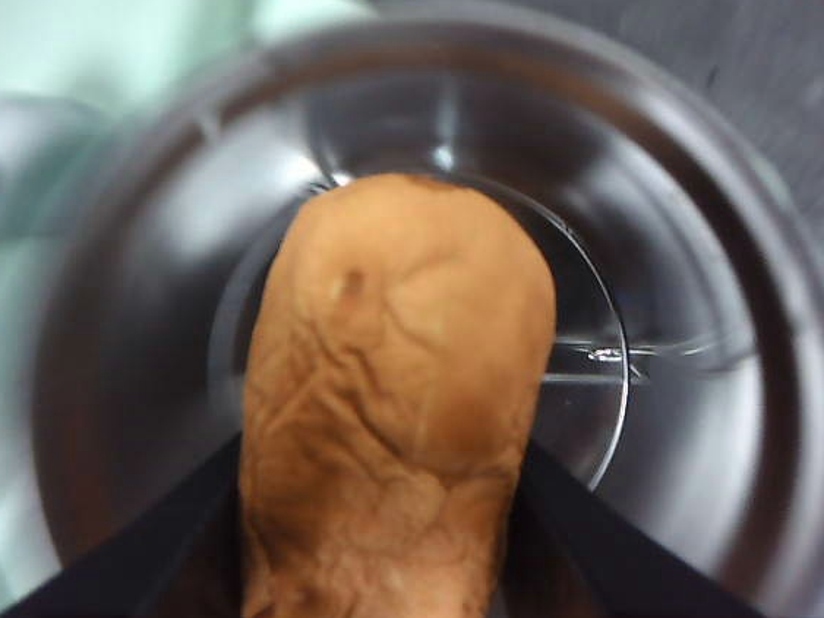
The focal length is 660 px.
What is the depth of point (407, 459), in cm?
8.5
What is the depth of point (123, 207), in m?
0.144
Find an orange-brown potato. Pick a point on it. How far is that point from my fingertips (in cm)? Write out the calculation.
Where the fingertips would meet: at (374, 443), depth ≈ 12.3 cm
Orange-brown potato: at (392, 404), depth ≈ 8.4 cm
Forward = object depth − fingertip depth = 8.4 − 12.3 = -3.9 cm
Right of the fingertips ≈ 0.2 cm
Down from the fingertips ≈ -1.4 cm
Straight-line distance = √(forward² + right² + down²) = √((-3.9)² + 0.2² + (-1.4)²) = 4.1 cm
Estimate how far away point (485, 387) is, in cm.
8.6
